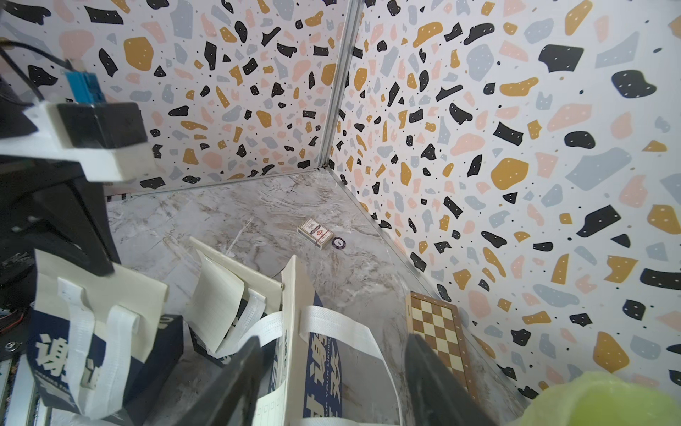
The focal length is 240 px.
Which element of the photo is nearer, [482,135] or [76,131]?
[76,131]

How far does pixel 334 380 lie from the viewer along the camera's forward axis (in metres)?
0.347

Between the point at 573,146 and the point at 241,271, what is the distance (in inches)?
21.19

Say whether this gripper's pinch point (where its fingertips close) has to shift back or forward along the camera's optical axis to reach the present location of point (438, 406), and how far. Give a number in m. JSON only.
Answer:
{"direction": "back", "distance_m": 0.027}

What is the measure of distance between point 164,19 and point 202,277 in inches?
22.14

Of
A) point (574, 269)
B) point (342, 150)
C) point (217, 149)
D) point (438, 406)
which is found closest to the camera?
point (438, 406)

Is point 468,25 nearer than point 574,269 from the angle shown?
No

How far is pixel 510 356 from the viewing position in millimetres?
526

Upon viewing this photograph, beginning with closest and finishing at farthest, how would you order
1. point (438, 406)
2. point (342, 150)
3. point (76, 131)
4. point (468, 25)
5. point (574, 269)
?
point (438, 406), point (76, 131), point (574, 269), point (468, 25), point (342, 150)

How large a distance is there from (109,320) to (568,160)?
0.658 m

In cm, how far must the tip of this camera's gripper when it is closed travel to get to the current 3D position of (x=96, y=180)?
19.5

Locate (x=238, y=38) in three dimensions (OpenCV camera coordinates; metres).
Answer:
(-0.253, -0.417, 0.617)

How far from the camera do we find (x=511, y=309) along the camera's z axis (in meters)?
0.512

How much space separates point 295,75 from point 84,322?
2.366 feet

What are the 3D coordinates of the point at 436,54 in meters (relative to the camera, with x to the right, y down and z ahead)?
(0.231, -0.333, 0.544)

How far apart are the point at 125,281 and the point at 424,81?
0.652 m

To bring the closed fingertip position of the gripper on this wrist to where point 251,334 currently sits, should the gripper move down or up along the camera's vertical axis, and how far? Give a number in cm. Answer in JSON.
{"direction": "down", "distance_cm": 7.3}

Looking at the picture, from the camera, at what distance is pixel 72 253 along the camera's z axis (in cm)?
20.4

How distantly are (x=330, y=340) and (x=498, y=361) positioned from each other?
1.476ft

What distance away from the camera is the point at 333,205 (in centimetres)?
80.1

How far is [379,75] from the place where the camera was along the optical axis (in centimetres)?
68.6

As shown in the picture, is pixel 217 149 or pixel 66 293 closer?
pixel 66 293

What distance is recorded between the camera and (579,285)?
1.363 feet

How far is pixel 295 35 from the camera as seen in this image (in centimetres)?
67.7

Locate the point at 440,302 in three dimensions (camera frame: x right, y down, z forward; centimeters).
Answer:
(25.4, 20.5, 57.6)

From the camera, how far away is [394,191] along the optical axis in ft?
2.384

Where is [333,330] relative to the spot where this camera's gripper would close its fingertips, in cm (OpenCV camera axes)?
(-0.2, 6.4, 15.1)
